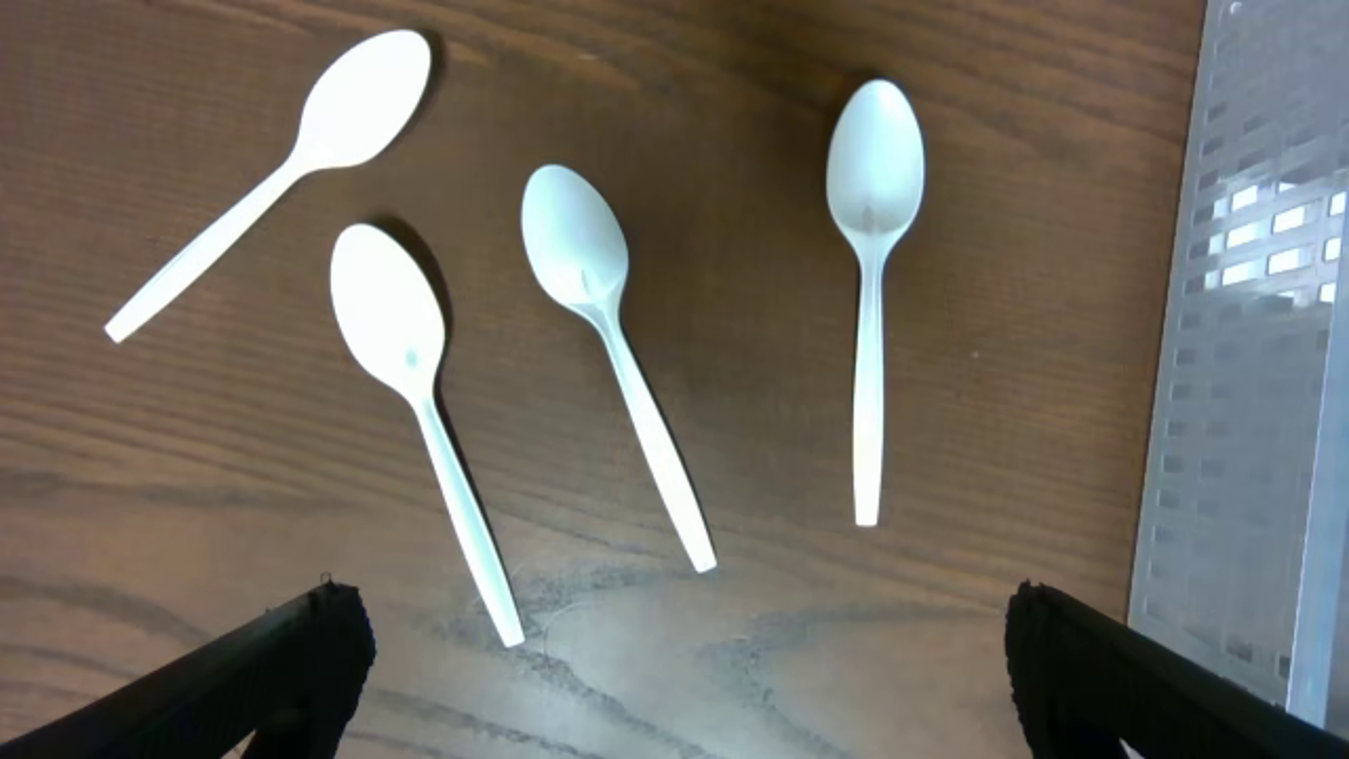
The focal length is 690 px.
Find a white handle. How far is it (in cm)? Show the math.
Pixel: (460, 502)
Edge pixels: (421, 401), (515, 643)
Span in pixels = √((515 − 421)² + (643 − 401)²) = 260 px
Physical span ≈ 10.0 cm
Distance from the camera = focal length × physical span ÷ span in pixels = 690 × 10.0 ÷ 260 = 26.5 cm
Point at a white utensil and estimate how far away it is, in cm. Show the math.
Pixel: (574, 235)
Edge pixels: (543, 167), (705, 570)
Span in pixels = √((705 − 543)² + (570 − 167)²) = 434 px
Physical span ≈ 17.0 cm
Distance from the camera = focal length × physical span ÷ span in pixels = 690 × 17.0 ÷ 434 = 27.0 cm
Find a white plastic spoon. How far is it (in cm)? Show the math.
Pixel: (873, 186)
Edge pixels: (875, 81), (875, 523)
Span in pixels = 523 − 81 = 442 px
Physical span ≈ 16.9 cm
Distance from the camera = focal length × physical span ÷ span in pixels = 690 × 16.9 ÷ 442 = 26.4 cm
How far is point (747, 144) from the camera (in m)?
0.272
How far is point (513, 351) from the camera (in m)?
0.267
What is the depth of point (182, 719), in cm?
6.2
